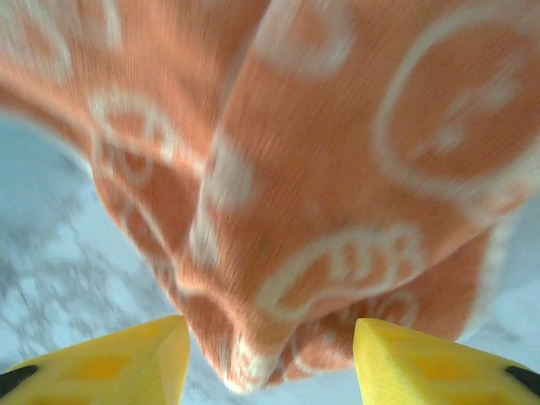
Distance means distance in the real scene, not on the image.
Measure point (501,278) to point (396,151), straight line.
Around 0.085m, point to point.
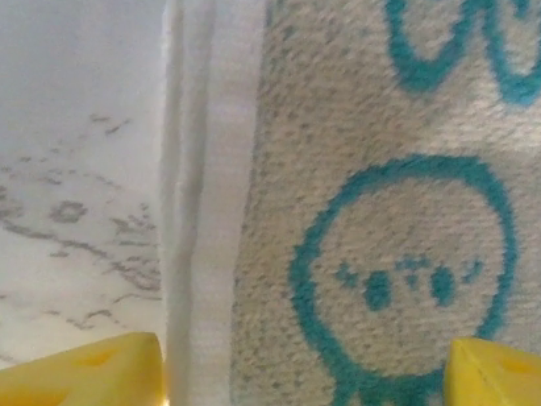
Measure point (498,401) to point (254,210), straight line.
Around 0.052m, point to point.
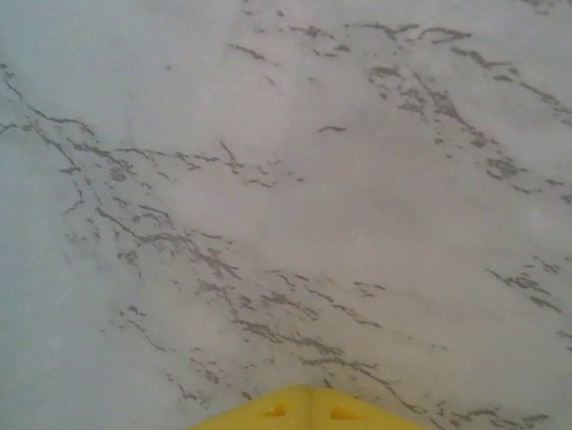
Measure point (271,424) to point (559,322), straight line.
Around 0.051m, point to point.
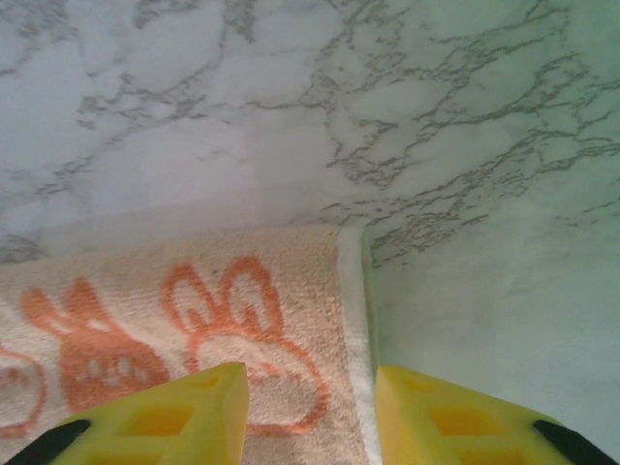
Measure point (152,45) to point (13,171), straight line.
Around 0.080m, point to point.
